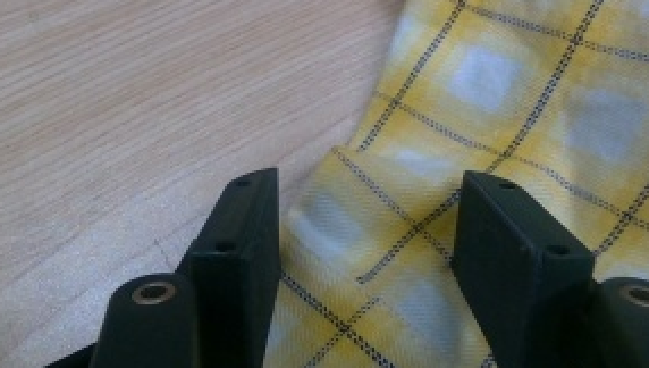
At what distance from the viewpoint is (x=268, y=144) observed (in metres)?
0.13

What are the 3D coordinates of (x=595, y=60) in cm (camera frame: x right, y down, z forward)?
(6.2, -2.8, 11.2)

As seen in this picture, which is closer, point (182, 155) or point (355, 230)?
point (355, 230)

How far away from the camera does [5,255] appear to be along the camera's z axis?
0.376 ft

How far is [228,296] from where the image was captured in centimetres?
7.2

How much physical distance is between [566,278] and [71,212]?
108mm

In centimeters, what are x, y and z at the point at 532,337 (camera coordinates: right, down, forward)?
(3.1, 2.3, 7.2)

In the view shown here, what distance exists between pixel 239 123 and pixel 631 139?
3.56 inches

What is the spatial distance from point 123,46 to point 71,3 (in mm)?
26

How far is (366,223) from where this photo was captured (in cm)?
10.1

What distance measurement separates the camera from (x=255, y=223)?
8.0 centimetres

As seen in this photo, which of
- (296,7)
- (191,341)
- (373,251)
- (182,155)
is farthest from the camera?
(296,7)

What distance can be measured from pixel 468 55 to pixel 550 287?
0.07 meters

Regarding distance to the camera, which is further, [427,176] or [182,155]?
[182,155]

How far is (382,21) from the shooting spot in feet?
0.47

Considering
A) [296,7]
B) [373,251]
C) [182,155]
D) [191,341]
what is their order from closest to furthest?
[191,341] → [373,251] → [182,155] → [296,7]

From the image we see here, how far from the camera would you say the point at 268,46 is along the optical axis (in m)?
0.14

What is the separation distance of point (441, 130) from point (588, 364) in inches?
2.45

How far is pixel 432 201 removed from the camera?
10.2 cm

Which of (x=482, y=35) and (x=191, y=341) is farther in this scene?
(x=482, y=35)

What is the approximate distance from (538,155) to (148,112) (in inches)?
3.86

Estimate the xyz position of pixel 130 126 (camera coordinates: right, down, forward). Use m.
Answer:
(-0.051, -0.015, 0.129)

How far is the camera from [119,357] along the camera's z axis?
0.06m
